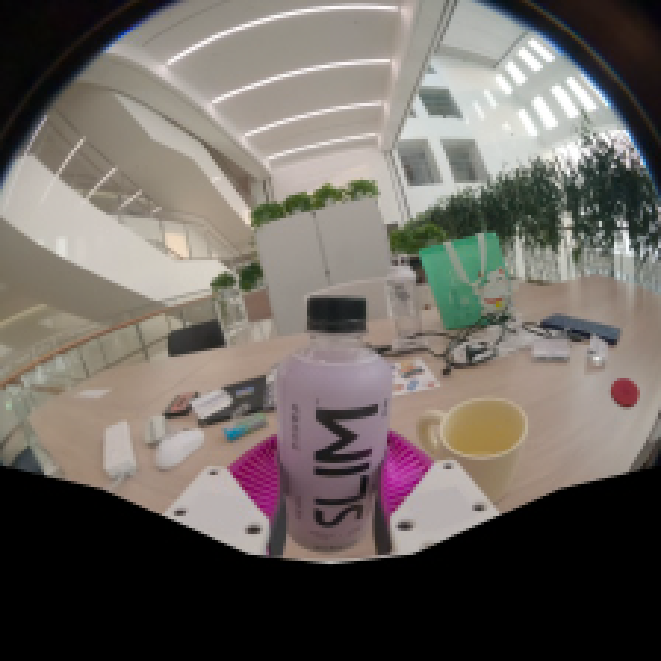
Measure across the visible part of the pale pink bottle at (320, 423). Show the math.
Real span ≈ 4.6 cm
Endpoints: (278, 423), (388, 423)
Span in pixels = 388 − 278 = 110 px
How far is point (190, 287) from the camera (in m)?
4.37
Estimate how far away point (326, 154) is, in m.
6.93
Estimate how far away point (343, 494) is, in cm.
9.8
